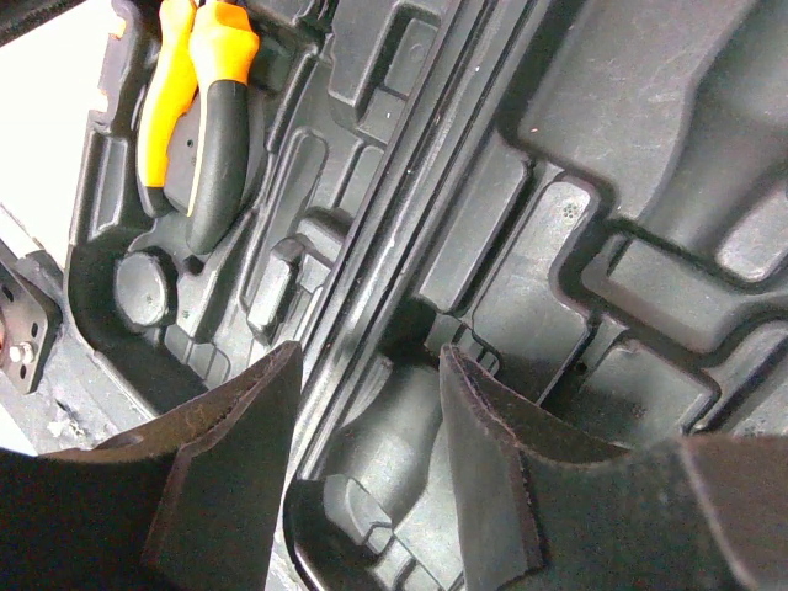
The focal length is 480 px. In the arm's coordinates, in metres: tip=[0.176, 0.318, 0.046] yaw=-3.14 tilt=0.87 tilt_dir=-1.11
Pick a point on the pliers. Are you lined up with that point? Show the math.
Pliers: at (209, 42)
Spot straight below the gripper: (379, 351)
Error right in the picture ≈ -0.061 m
Error up in the picture ≈ 0.103 m
Picture right, in the arm's axes = (cos(yaw), sin(yaw)) = (cos(-3.14), sin(-3.14)) = (-1.000, -0.002)
Picture up, in the arm's axes = (-sin(yaw), cos(yaw)) = (0.002, -1.000)
Move = error right × picture right + error up × picture up = -0.061 × (-1.000, -0.002) + 0.103 × (0.002, -1.000) = (0.061, -0.103) m
New position = tip + move = (0.176, 0.318) + (0.061, -0.103) = (0.237, 0.215) m
Distance to move = √(0.061² + (-0.103)²) = 0.120 m
Lined up (within 0.02 m)? 0.120 ≥ 0.02, so no
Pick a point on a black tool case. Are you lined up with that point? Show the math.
Black tool case: at (537, 185)
Spot straight below the gripper: (379, 351)
Error right in the picture ≈ 0.047 m
Error up in the picture ≈ 0.051 m
Picture right, in the arm's axes = (cos(yaw), sin(yaw)) = (cos(-3.14), sin(-3.14)) = (-1.000, -0.002)
Picture up, in the arm's axes = (-sin(yaw), cos(yaw)) = (0.002, -1.000)
Move = error right × picture right + error up × picture up = 0.047 × (-1.000, -0.002) + 0.051 × (0.002, -1.000) = (-0.047, -0.051) m
New position = tip + move = (0.176, 0.318) + (-0.047, -0.051) = (0.129, 0.267) m
Distance to move = √((-0.047)² + (-0.051)²) = 0.069 m
Lined up (within 0.02 m)? 0.069 ≥ 0.02, so no
